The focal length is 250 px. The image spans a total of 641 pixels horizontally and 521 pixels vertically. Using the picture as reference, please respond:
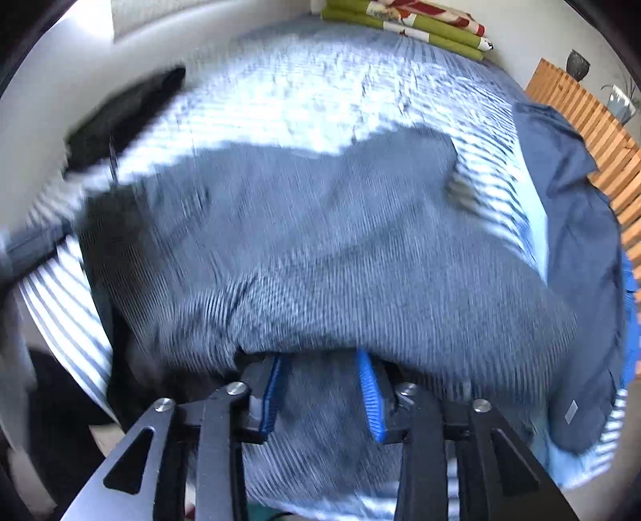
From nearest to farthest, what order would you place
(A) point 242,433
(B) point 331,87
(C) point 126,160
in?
(A) point 242,433 < (C) point 126,160 < (B) point 331,87

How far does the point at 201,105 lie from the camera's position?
331 mm

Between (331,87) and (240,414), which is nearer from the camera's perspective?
(240,414)

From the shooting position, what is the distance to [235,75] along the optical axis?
1.264 ft

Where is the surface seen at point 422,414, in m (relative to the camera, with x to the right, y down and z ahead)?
(0.031, 0.043, 0.063)

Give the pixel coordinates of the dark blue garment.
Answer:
[577,280]

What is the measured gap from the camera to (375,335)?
0.108 m

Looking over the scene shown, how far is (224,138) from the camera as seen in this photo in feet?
0.945

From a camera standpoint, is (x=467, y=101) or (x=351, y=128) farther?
(x=467, y=101)

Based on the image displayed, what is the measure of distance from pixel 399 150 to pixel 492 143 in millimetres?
284

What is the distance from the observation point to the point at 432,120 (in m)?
0.321

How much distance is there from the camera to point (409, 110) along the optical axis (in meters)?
0.327

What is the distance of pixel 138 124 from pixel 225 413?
1.658 ft

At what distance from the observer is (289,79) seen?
1.215 ft

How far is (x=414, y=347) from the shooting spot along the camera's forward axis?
10.4cm

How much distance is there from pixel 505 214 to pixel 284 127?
321 millimetres

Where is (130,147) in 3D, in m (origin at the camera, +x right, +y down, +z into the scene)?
(-0.335, -0.229, 0.296)

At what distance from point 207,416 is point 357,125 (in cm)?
36.2
